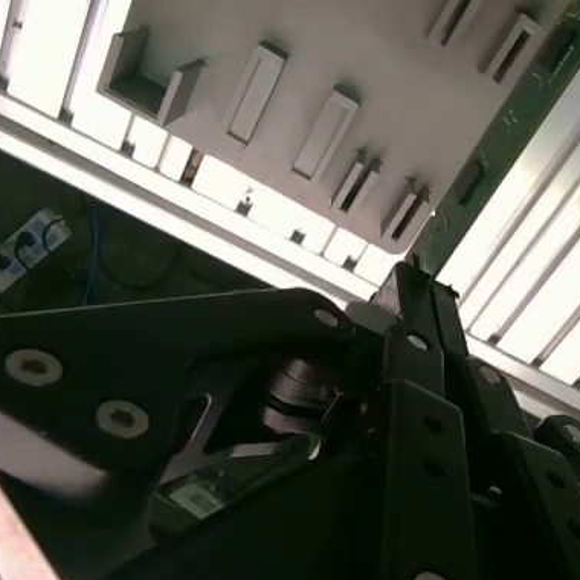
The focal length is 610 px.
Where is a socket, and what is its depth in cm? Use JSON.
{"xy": [49, 223], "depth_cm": 125.6}
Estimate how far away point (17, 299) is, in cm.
136.6
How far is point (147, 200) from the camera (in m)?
0.397
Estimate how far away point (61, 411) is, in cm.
7.0
